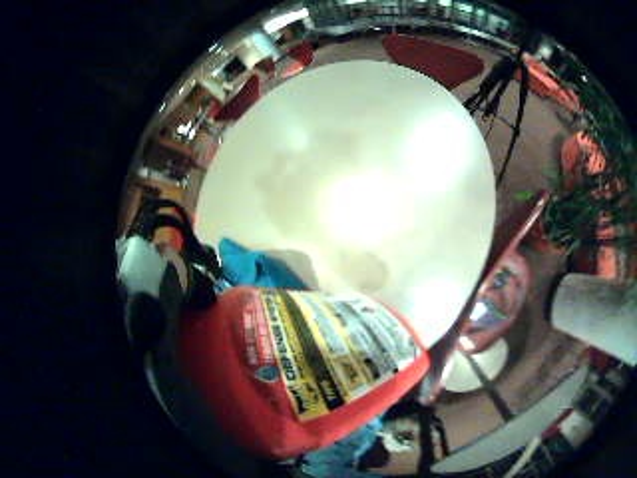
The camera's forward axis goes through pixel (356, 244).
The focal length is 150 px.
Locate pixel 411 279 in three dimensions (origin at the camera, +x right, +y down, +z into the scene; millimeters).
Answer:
(79, 51, 206)

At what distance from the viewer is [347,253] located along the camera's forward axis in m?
0.229

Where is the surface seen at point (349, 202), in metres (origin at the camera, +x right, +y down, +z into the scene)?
(-0.010, -0.062, 0.216)

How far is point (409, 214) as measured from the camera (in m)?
0.194

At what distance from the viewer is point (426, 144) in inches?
6.72

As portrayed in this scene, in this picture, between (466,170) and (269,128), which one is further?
(269,128)

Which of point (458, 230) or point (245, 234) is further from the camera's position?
point (245, 234)

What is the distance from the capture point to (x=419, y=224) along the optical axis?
0.629 ft

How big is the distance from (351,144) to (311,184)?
0.089 meters

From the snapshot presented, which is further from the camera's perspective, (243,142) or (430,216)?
(243,142)

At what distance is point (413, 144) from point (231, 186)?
0.406m

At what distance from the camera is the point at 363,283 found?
0.747 feet

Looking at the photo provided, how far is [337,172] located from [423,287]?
0.214 meters

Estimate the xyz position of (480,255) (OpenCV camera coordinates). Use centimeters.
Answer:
(17.2, 1.6, 16.8)

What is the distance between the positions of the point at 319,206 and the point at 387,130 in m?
0.157

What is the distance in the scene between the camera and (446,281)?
190mm

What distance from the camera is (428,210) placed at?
0.185 metres

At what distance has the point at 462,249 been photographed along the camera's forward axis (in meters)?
0.177

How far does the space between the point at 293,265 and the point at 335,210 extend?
13.0 cm

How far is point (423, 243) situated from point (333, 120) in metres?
0.247

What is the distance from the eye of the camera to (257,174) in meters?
0.260
